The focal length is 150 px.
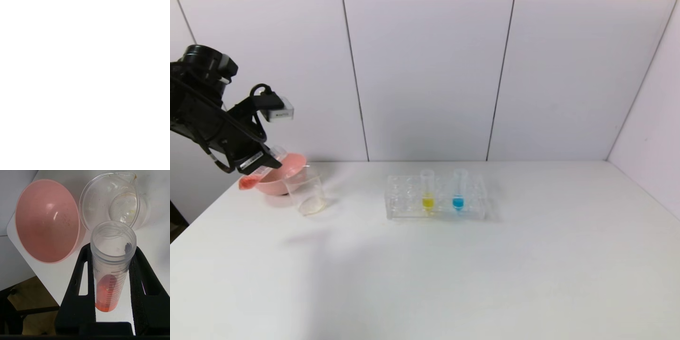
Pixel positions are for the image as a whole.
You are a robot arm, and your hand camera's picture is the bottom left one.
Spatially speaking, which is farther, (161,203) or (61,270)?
(61,270)

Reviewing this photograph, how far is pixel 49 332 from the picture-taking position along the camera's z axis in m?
1.63

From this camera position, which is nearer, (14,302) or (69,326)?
(69,326)

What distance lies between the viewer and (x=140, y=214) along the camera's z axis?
0.27 meters

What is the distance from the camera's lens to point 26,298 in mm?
1712

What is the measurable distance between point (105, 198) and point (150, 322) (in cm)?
17.5

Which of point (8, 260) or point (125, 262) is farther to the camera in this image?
point (8, 260)

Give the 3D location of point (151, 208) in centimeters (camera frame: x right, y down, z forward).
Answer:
(11.9, -8.2, 25.9)

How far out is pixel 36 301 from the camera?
1.65 metres

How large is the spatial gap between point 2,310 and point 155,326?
111.1 cm

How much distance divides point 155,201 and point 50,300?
1.47 meters

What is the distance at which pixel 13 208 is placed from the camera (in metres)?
0.41

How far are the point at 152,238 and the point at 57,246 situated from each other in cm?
19.5

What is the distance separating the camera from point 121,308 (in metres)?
0.33

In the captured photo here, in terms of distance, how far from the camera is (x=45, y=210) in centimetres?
33.7

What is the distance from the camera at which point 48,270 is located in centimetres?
40.9

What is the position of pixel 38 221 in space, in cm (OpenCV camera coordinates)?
(-10.1, -7.4, 34.3)

